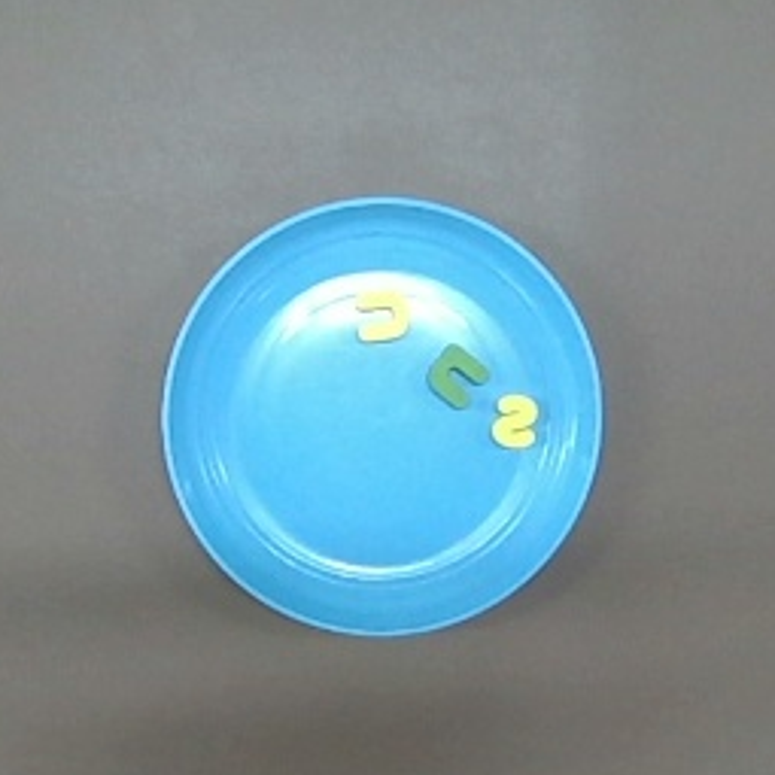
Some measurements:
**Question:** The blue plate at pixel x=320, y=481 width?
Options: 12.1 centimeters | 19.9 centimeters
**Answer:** 19.9 centimeters

